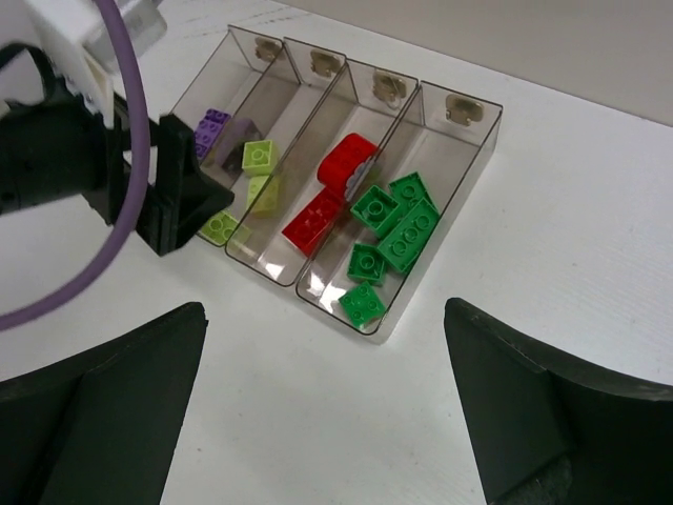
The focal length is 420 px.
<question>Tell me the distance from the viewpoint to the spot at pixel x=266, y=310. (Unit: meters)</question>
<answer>0.405m.</answer>
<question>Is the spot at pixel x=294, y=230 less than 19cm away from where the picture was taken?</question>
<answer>No.</answer>
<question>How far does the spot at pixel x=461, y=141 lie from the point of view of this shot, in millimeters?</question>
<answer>417mm.</answer>
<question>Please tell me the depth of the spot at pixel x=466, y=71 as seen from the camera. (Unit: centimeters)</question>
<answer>44.6cm.</answer>
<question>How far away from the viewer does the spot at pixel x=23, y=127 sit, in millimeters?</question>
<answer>220mm.</answer>
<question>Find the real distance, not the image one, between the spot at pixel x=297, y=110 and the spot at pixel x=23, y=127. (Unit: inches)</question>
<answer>11.9in.</answer>
